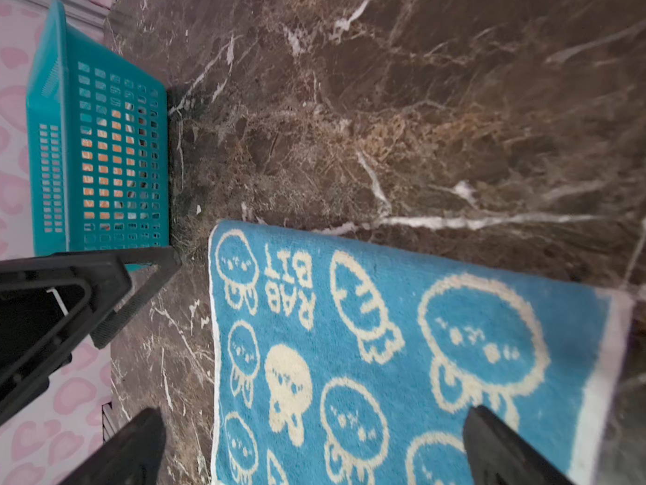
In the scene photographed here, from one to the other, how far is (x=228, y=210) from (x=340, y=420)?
186 mm

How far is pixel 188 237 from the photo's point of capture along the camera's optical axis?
34.2cm

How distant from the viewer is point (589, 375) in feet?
0.37

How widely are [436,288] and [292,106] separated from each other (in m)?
0.15

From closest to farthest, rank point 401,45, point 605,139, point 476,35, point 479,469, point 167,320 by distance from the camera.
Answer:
1. point 479,469
2. point 605,139
3. point 476,35
4. point 401,45
5. point 167,320

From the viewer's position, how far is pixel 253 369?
9.96 inches

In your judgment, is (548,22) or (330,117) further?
(330,117)

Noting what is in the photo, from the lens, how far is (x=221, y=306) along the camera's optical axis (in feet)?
0.91

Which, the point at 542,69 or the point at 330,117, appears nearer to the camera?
the point at 542,69

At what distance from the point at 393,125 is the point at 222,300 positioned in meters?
0.20

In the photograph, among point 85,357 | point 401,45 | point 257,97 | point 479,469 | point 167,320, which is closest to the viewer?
point 479,469

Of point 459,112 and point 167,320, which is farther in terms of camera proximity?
point 167,320

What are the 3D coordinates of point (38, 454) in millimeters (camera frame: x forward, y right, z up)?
(588, -559, -388)

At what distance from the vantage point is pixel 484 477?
0.08 m

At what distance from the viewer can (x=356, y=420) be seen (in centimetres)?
18.6

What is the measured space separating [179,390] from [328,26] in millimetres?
392

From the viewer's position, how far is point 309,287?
0.20m

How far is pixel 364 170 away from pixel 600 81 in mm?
102

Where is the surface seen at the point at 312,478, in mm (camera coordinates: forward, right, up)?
(214, -7, -153)

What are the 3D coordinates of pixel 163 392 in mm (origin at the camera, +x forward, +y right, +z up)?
(414, -216, -190)

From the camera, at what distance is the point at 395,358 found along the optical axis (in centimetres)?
16.7

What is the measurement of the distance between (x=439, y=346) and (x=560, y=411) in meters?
0.05

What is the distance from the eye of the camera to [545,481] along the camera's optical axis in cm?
6.6
